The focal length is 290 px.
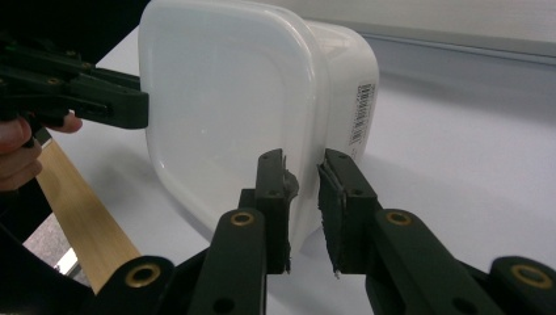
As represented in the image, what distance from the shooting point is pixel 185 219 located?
22.0 centimetres

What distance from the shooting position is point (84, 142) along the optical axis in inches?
12.99

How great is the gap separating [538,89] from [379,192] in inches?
4.37

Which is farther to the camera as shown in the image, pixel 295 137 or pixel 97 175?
pixel 97 175

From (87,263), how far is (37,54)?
0.165 m

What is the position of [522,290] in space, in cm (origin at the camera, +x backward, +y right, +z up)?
(-5.0, 4.3, -2.3)

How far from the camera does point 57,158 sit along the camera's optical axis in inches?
13.69

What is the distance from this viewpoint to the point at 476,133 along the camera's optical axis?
0.169 m

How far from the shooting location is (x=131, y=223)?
23.9 centimetres

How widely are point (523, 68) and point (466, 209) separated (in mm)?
103

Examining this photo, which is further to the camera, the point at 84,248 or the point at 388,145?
the point at 84,248

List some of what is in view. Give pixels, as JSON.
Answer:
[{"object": "barcode label", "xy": [362, 114]}]

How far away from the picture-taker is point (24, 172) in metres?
0.206

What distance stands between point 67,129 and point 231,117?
0.469ft

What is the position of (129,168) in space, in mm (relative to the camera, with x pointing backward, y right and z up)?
(-277, -144, -10)

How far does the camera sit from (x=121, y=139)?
0.307 meters

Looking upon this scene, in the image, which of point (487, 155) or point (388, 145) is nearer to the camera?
point (487, 155)

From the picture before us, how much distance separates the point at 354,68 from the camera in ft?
0.406
